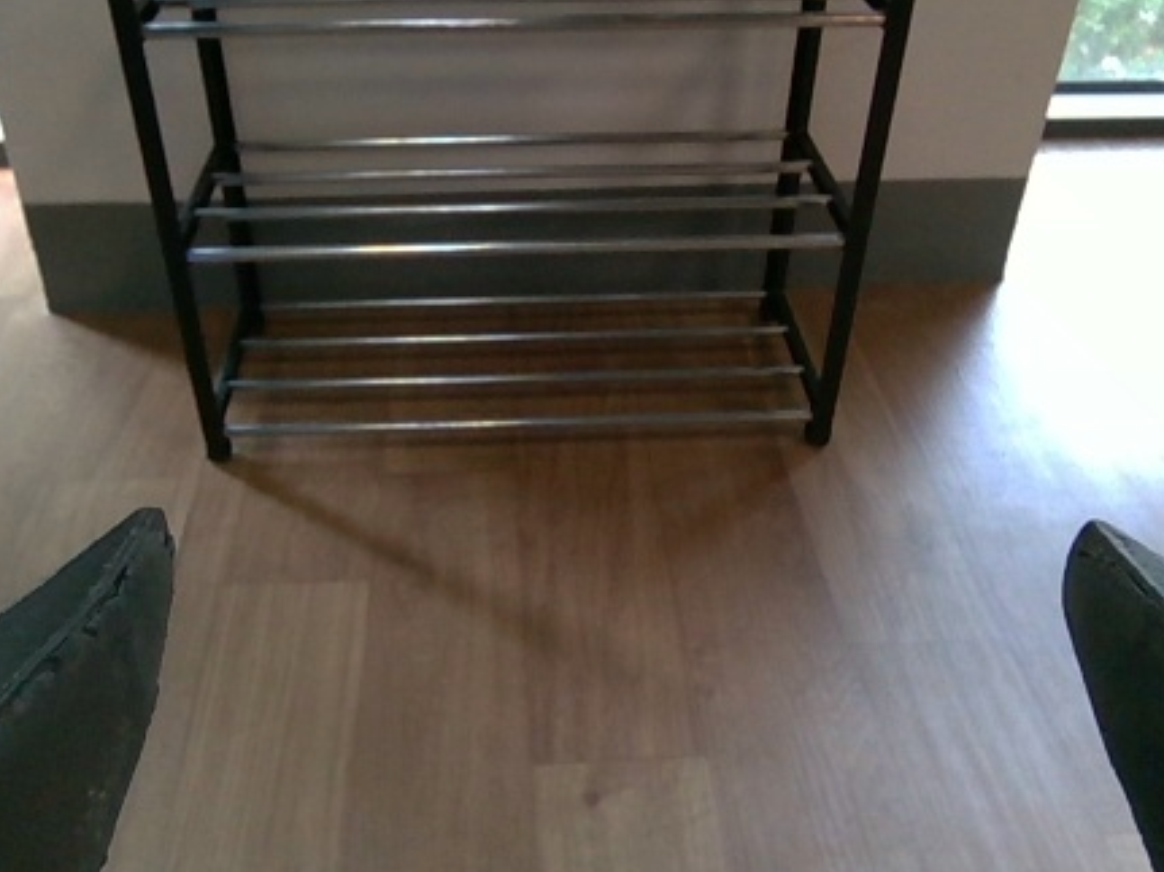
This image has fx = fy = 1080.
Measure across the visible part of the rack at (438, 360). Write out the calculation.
Real span ≈ 51.0 cm
Edge pixels: (120, 52), (903, 52)
Span in pixels = 903 - 120 = 783 px
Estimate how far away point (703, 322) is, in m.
1.034
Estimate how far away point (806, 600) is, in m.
0.740
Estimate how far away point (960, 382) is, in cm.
94.7
